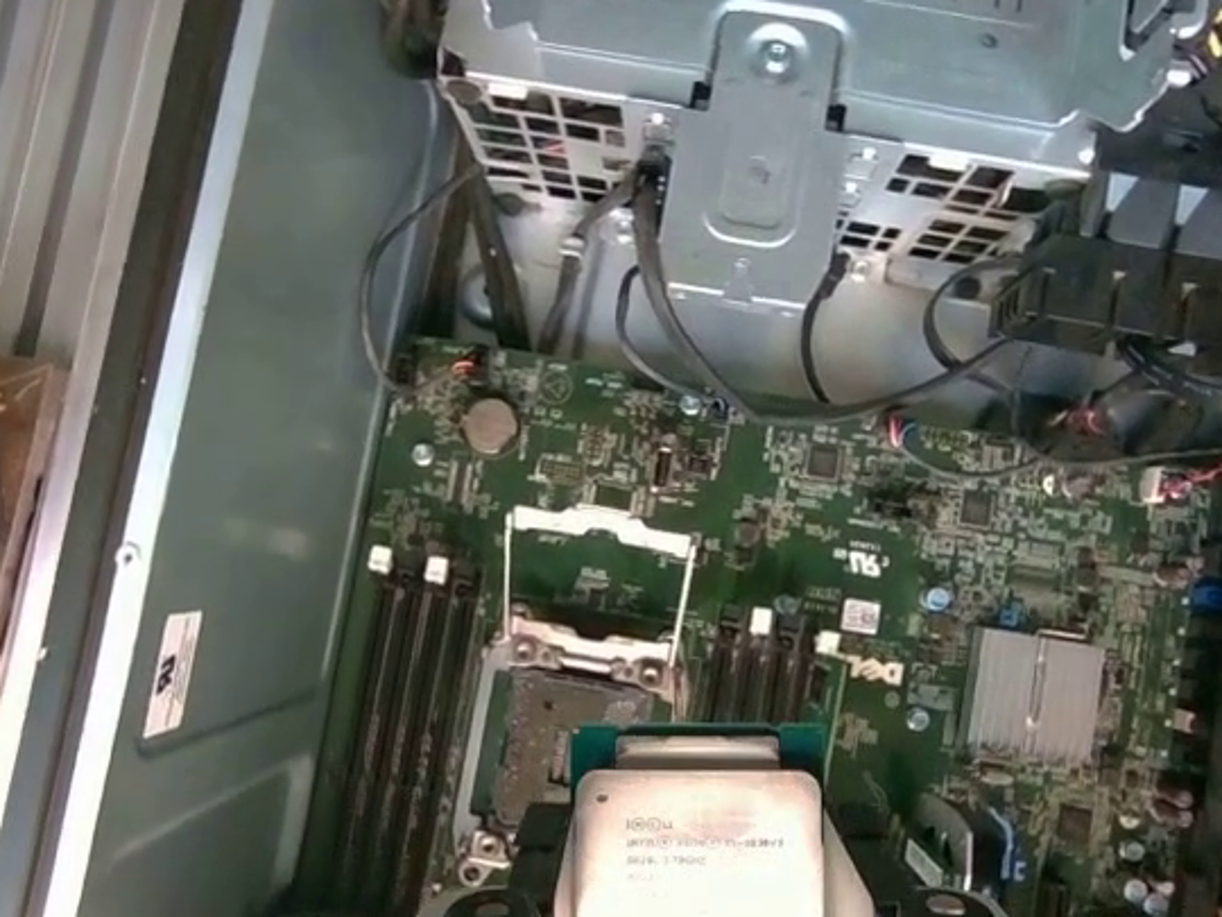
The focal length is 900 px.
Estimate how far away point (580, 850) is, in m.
0.153
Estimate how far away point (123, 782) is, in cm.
20.7
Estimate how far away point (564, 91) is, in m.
0.264
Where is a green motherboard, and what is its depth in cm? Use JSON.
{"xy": [994, 626], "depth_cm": 32.5}
